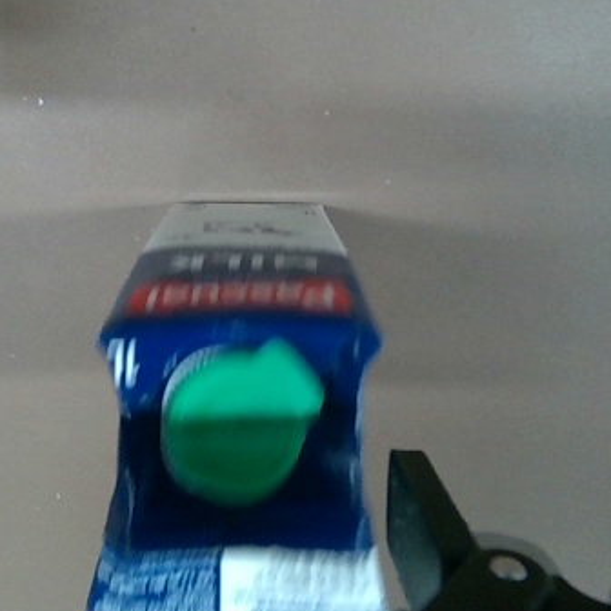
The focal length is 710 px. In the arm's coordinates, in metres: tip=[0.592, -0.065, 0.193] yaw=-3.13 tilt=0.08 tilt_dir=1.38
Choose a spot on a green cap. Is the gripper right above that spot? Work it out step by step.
Green cap: pixel (240, 411)
Spot straight below the gripper: (179, 490)
Gap right in the image ≈ 0.014 m
Gap up in the image ≈ 0.021 m
Image right, in the arm's axes = (cos(yaw), sin(yaw)) = (cos(-3.13), sin(-3.13)) = (-1.000, -0.012)
Image up, in the arm's axes = (-sin(yaw), cos(yaw)) = (0.012, -1.000)
Move = gap right × image right + gap up × image up = 0.014 × (-1.000, -0.012) + 0.021 × (0.012, -1.000) = (-0.014, -0.021) m
Goal = tip + move = (0.592, -0.065) + (-0.014, -0.021) = (0.578, -0.086) m
Length of the move = √((-0.014)² + (-0.021)²) = 0.025 m
Lined up (within 0.02 m)? 0.025 ≥ 0.02, so no
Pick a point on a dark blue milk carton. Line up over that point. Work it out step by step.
Dark blue milk carton: pixel (240, 342)
Spot straight below the gripper: (179, 490)
Gap right in the image ≈ 0.014 m
Gap up in the image ≈ 0.035 m
Image right, in the arm's axes = (cos(yaw), sin(yaw)) = (cos(-3.13), sin(-3.13)) = (-1.000, -0.012)
Image up, in the arm's axes = (-sin(yaw), cos(yaw)) = (0.012, -1.000)
Move = gap right × image right + gap up × image up = 0.014 × (-1.000, -0.012) + 0.035 × (0.012, -1.000) = (-0.014, -0.035) m
Goal = tip + move = (0.592, -0.065) + (-0.014, -0.035) = (0.578, -0.100) m
Length of the move = √((-0.014)² + (-0.035)²) = 0.038 m
Lined up before moving (within 0.02 m)? 0.038 ≥ 0.02, so no
